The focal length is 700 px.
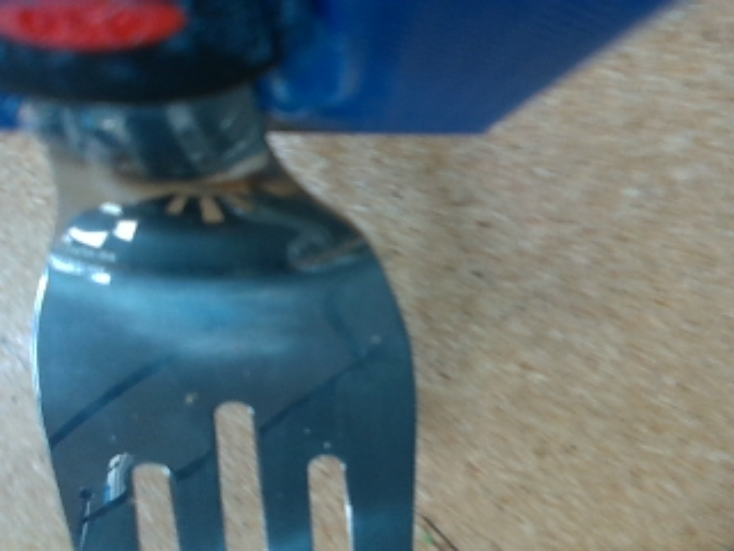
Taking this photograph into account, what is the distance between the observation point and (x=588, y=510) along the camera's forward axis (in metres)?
0.192

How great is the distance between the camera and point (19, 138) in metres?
0.167

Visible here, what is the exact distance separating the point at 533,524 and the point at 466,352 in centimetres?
5.5

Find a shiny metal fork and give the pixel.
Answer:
(219,368)

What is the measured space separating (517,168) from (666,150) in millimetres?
33

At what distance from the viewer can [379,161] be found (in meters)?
0.162

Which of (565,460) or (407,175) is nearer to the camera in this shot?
(407,175)

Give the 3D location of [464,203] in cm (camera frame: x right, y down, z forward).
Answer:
(2.0, -1.6, 16.5)

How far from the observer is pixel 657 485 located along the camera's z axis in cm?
18.9

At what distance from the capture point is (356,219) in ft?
0.547

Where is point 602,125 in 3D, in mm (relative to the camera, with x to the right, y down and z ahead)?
(50, -33, 158)

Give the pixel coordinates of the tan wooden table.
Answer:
(597, 345)

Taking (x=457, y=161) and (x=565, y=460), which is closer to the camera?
(x=457, y=161)

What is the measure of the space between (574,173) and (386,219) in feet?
0.146

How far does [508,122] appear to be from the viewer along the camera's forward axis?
159mm

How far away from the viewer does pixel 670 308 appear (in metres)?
0.172

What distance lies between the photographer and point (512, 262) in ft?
0.555

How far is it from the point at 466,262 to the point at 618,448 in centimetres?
6.6
